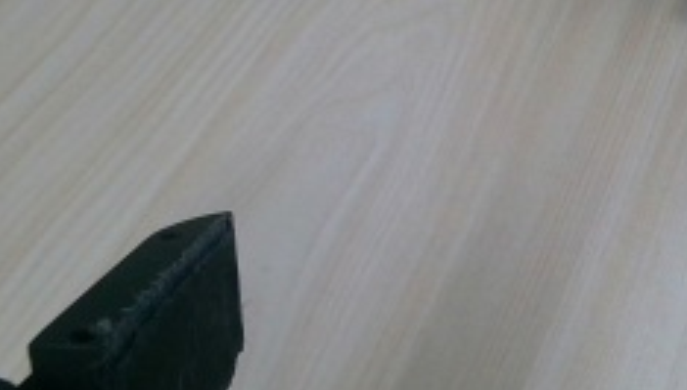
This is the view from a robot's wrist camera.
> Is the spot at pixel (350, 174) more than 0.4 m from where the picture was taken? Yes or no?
No
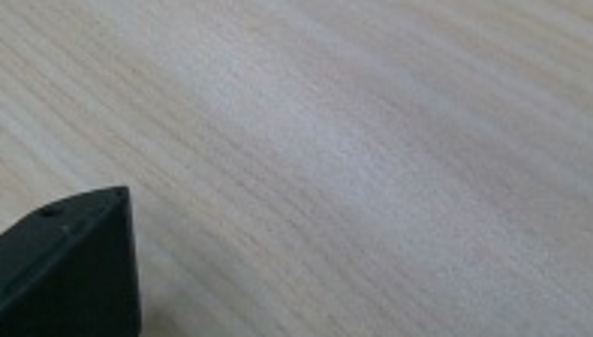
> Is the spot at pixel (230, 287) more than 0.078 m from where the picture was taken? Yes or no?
Yes
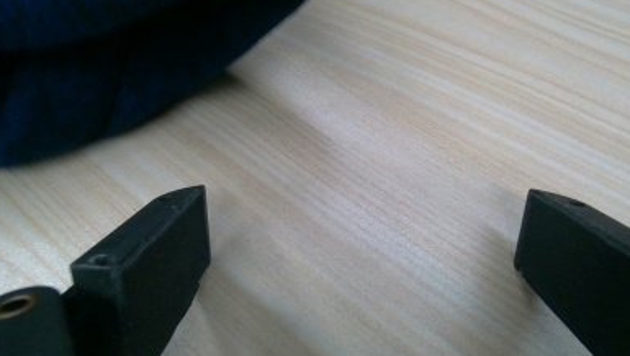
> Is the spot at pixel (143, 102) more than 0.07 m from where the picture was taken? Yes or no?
Yes
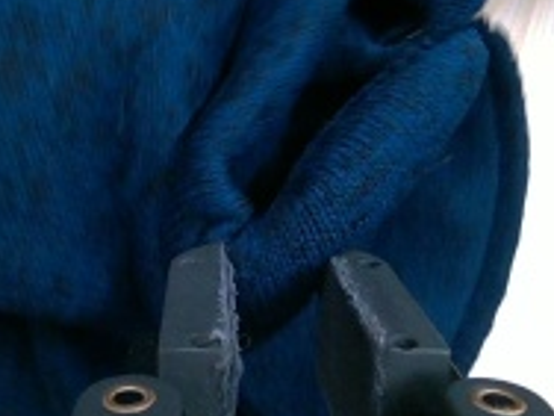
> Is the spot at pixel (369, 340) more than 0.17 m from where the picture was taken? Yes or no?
No
